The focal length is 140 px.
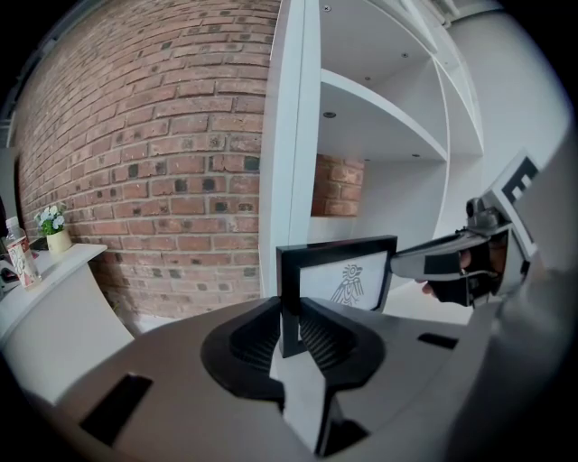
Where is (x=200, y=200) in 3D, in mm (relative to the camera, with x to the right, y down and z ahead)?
(-257, -83, 351)

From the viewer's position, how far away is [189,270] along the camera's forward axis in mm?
405

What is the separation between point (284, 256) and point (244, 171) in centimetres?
33.9

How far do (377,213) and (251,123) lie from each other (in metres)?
0.419

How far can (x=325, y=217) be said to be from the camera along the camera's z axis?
1.247ft

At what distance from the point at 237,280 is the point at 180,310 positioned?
0.328m

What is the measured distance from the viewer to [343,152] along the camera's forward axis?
0.265 meters

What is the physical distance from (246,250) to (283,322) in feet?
1.168

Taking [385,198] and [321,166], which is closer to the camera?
[385,198]

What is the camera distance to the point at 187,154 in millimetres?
300

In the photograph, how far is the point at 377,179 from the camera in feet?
0.990

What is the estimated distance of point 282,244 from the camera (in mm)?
109

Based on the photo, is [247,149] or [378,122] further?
[247,149]

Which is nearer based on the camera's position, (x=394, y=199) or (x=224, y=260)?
(x=394, y=199)

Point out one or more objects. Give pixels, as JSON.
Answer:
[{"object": "brick wall", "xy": [153, 163]}]

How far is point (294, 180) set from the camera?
94 millimetres

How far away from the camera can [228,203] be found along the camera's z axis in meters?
0.375

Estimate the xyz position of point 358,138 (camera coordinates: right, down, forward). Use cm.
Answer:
(10.9, -14.3, 17.7)
